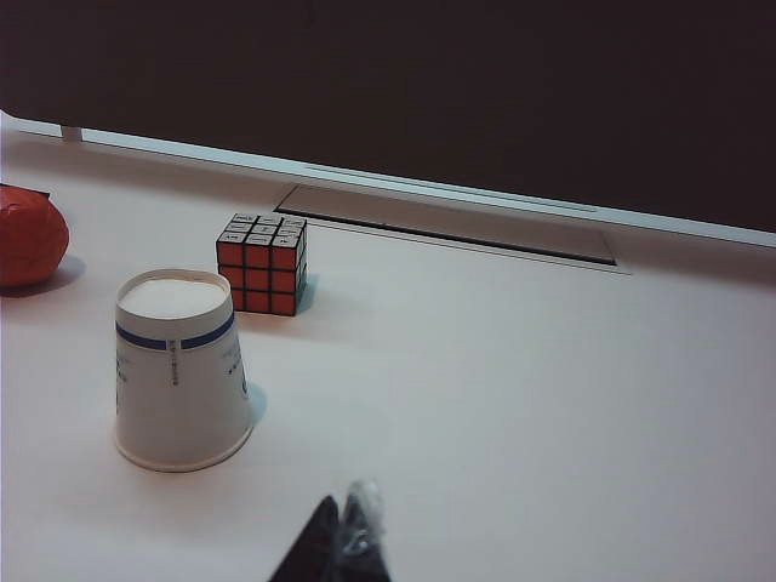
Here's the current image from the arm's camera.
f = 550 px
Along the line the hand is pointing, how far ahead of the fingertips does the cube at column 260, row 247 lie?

29.0 centimetres

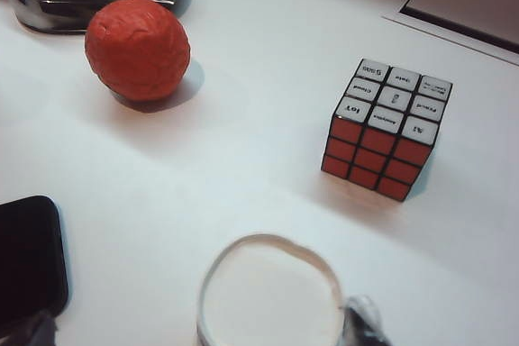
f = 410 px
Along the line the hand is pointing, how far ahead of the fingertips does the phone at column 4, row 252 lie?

11.1 centimetres

